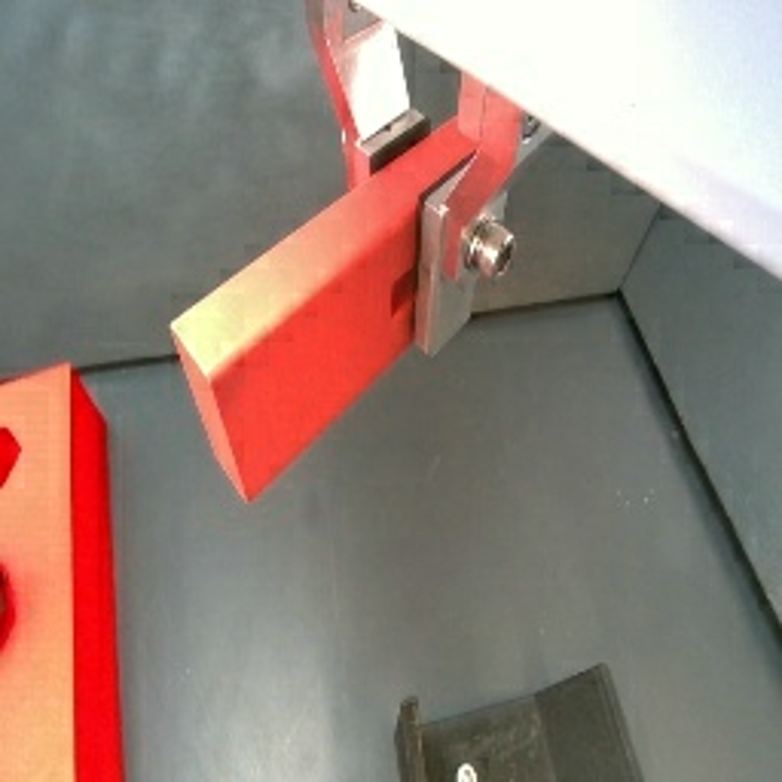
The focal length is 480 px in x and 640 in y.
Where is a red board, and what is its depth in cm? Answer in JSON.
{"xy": [282, 349], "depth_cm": 10.9}
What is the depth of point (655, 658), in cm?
27.0
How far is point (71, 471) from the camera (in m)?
0.261
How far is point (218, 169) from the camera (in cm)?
33.1
